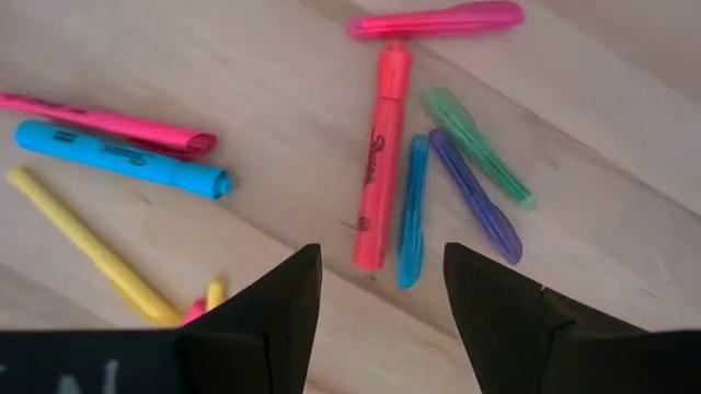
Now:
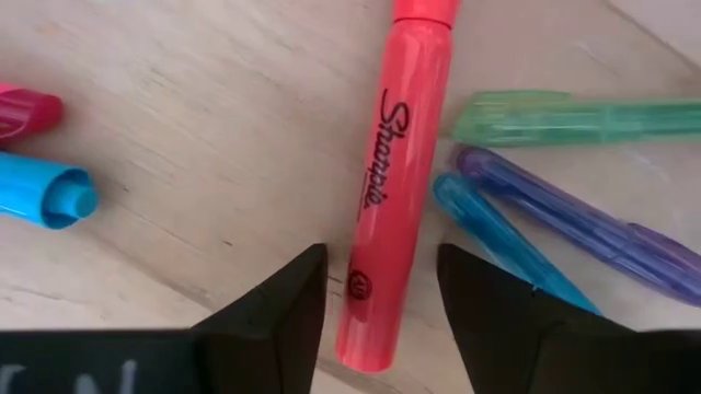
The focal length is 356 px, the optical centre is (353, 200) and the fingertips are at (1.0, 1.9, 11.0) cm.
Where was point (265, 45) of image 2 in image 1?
[315, 106]
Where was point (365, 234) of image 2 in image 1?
[366, 198]
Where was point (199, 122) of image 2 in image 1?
[282, 145]
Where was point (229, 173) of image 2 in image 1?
[296, 170]
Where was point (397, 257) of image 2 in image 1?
[382, 206]
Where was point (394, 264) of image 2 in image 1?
[381, 210]
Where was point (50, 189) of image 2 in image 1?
[216, 181]
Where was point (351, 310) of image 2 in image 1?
[360, 236]
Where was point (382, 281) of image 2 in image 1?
[375, 221]
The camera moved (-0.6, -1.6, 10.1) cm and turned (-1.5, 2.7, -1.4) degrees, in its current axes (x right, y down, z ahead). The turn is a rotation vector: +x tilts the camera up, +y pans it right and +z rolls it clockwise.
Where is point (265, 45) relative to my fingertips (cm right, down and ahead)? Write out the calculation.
Match in image 1: (315, 106)
Lens distortion: small
Without the rotation = (315, 106) rotated by (1.5, -2.7, 1.4) degrees = (300, 94)
Parallax in y = 94 - 45 = 49 px
Pixels from centre = 94 - 200 = -106 px
Depth = (focal length * move down - pixels from centre * move ahead) / parallax = (356 * (-1.6) - (-106) * 10.1) / 49 = (-569.6 - (-1070.6)) / 49 = 501 / 49 = 10.2 cm
Right of the camera = (x - centre x) * depth / focal length = (265 - 353) * 10.2 / 356 = -2.5 cm
Down from the camera = (y - centre y) * depth / focal length = (45 - 200) * 10.2 / 356 = -4.4 cm
From the fingertips = (right, down, depth) - fingertips = (-2.5, -4.4, 10.2) - (1.0, 1.9, 11.0) = (-3.5, -6.3, -0.8) cm
Between the fingers? no
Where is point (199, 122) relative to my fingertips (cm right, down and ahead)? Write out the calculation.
Match in image 1: (282, 145)
Lens distortion: small
Without the rotation = (282, 145) rotated by (1.5, -2.7, 1.4) degrees = (266, 133)
Parallax in x = 266 - 199 = 67 px
Pixels from centre = 266 - 353 = -87 px
Depth = (focal length * move right - pixels from centre * move ahead) / parallax = (356 * (-0.6) - (-87) * 10.1) / 67 = (-213.6 - (-878.7)) / 67 = 665.1 / 67 = 9.9 cm
Right of the camera = (x - centre x) * depth / focal length = (199 - 353) * 9.9 / 356 = -4.3 cm
Down from the camera = (y - centre y) * depth / focal length = (122 - 200) * 9.9 / 356 = -2.2 cm
From the fingertips = (right, down, depth) - fingertips = (-4.3, -2.2, 9.9) - (1.0, 1.9, 11.0) = (-5.3, -4.1, -1.1) cm
Between the fingers? no
